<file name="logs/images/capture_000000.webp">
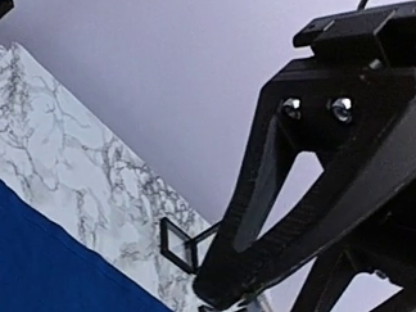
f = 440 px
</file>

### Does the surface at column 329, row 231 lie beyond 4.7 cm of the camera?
Yes.

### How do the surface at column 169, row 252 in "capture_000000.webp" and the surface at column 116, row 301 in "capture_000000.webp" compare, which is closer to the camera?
surface at column 116, row 301 in "capture_000000.webp"

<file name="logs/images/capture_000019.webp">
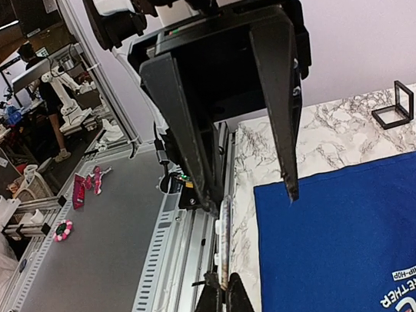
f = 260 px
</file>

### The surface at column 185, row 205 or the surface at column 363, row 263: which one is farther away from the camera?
surface at column 185, row 205

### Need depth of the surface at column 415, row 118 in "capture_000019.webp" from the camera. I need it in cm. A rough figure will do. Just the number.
45

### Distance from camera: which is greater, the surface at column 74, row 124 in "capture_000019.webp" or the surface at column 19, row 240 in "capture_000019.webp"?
surface at column 74, row 124 in "capture_000019.webp"

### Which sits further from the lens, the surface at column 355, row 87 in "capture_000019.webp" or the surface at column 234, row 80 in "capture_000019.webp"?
surface at column 355, row 87 in "capture_000019.webp"

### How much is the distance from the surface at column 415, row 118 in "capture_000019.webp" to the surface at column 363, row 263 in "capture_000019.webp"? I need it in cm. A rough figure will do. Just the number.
38

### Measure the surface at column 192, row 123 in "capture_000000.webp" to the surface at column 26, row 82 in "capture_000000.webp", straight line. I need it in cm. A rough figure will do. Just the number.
29

